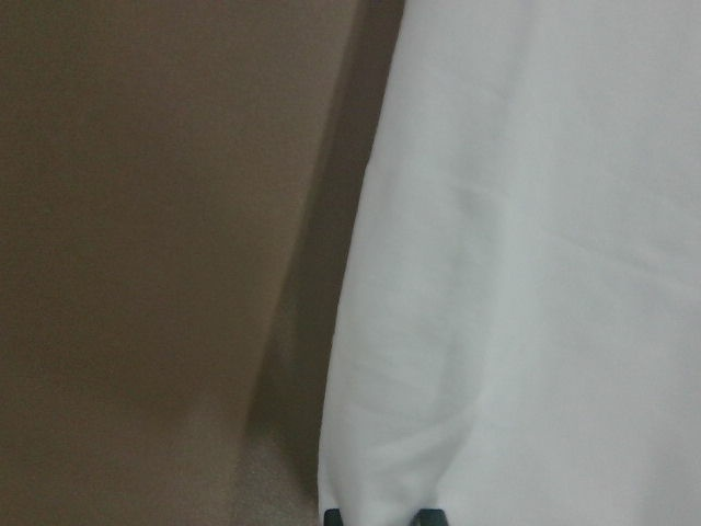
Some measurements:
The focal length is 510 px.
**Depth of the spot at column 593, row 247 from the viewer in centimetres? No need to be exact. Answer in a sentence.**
The distance between the lens and the spot at column 593, row 247 is 17 centimetres.

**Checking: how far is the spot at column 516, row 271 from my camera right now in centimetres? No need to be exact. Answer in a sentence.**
In this image, the depth of the spot at column 516, row 271 is roughly 17 centimetres.

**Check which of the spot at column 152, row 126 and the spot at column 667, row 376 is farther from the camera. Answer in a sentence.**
Checking the spot at column 152, row 126 against the spot at column 667, row 376, the farther from the camera turns out to be the spot at column 667, row 376.

